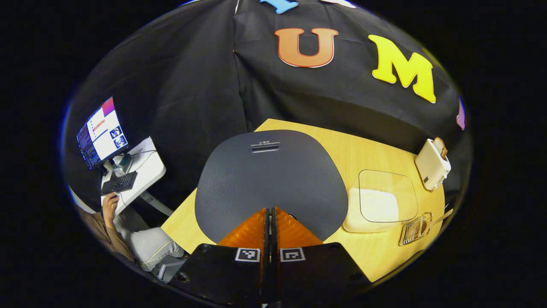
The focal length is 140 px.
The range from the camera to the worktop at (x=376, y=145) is 49.9 cm.
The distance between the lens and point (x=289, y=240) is 8.1 cm.
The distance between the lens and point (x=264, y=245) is 7.4 cm.
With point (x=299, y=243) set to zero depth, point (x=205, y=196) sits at 8.0 cm.
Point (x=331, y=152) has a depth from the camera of 48.3 cm.
